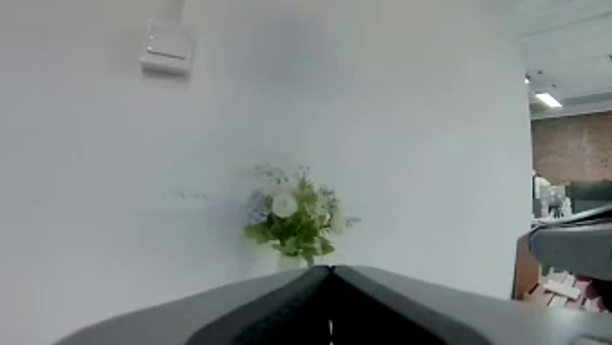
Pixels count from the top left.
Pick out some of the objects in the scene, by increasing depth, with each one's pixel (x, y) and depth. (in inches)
1. white wall switch box: [170, 46]; 16.5 in
2. green flower bouquet: [296, 217]; 17.5 in

